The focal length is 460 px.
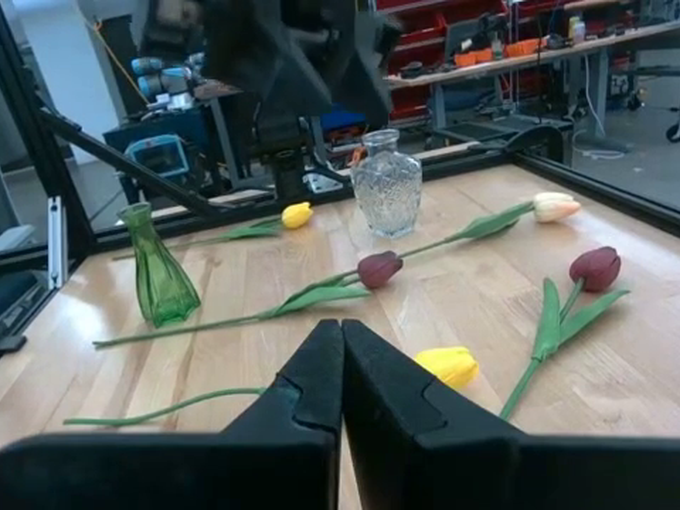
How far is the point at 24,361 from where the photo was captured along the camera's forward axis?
461 mm

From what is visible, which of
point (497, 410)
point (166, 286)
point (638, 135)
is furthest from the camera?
point (638, 135)

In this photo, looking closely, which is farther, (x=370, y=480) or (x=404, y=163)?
(x=404, y=163)

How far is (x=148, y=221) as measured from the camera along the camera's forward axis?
46.0cm

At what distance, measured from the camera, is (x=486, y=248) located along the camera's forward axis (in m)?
0.526

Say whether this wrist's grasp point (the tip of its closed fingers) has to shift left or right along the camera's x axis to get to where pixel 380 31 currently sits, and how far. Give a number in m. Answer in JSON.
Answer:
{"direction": "right", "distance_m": 0.026}

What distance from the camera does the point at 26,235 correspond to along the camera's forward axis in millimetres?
1411

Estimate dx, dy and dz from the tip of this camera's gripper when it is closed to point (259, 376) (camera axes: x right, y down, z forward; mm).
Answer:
(-69, 83, 272)

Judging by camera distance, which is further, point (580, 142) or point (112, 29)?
point (112, 29)

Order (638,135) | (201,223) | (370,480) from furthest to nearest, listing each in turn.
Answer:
(638,135) > (201,223) > (370,480)

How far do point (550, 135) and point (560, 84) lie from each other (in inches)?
162.48

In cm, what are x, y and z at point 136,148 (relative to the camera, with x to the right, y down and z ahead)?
(-118.1, -62.0, 255.1)

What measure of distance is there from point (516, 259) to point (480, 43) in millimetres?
3322

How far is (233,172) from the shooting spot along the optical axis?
2816 millimetres

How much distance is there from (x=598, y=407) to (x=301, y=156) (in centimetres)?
55.4

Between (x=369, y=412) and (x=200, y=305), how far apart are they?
0.467 meters

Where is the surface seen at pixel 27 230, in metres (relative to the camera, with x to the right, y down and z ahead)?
(-1.064, -0.084, 1.457)

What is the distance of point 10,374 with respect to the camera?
0.442m

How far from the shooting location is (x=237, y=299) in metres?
0.512

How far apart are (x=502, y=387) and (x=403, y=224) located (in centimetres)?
29.0

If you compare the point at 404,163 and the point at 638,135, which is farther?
the point at 638,135

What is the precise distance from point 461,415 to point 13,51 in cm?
78.1

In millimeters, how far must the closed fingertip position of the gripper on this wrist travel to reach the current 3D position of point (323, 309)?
354

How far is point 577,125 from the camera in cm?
390.0

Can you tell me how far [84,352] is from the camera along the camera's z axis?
460 mm

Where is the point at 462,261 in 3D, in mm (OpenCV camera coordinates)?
(131, 7, 508)

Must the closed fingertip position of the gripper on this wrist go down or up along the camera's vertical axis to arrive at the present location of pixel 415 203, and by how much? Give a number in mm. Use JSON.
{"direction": "up", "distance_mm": 84}
